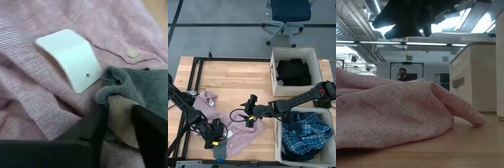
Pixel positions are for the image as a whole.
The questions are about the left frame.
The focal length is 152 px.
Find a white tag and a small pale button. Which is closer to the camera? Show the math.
White tag: at (72, 58), depth ≈ 11.4 cm
Small pale button: at (133, 53), depth ≈ 15.6 cm
Compare the depths: 11.4 < 15.6
Closer: white tag
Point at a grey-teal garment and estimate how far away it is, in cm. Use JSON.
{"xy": [160, 95], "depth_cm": 12.5}
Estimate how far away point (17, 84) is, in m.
0.095
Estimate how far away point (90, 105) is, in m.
0.120
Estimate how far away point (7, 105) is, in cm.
11.0
